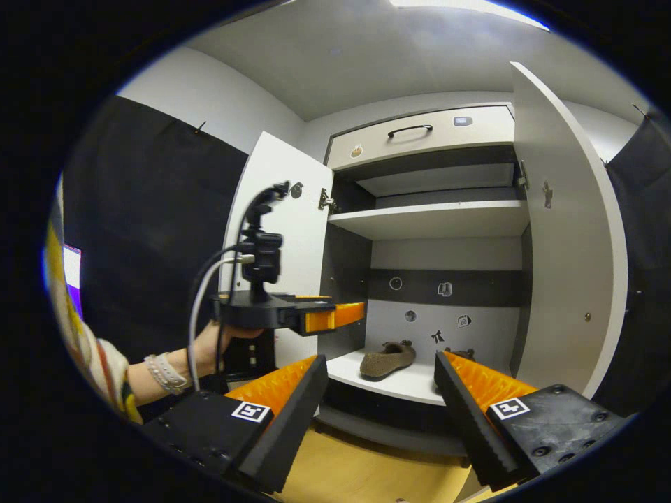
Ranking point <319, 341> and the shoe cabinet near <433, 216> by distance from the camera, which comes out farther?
Point <319, 341>.

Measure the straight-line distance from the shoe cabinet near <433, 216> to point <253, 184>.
~40.2 cm.

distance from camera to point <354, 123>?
~175.8 cm.

